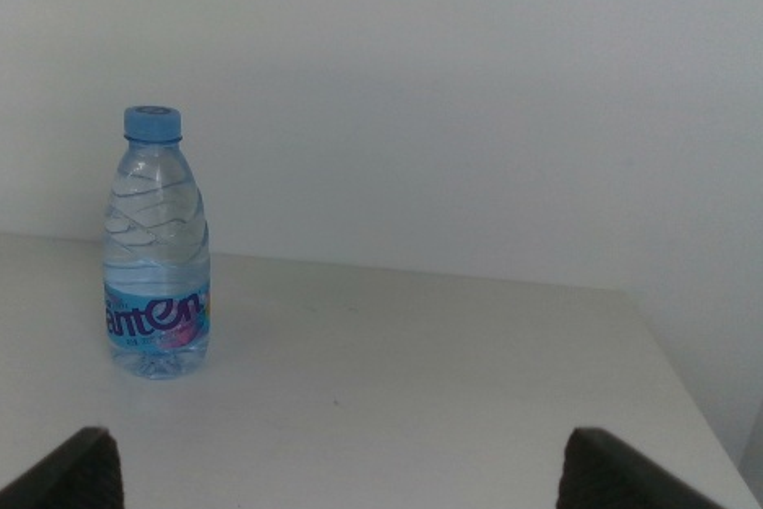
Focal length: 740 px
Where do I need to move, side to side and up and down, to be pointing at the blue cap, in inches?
3.8 inches to the left, 0.3 inches up.
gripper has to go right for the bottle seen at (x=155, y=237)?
No.
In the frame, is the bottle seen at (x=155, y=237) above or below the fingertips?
Above.
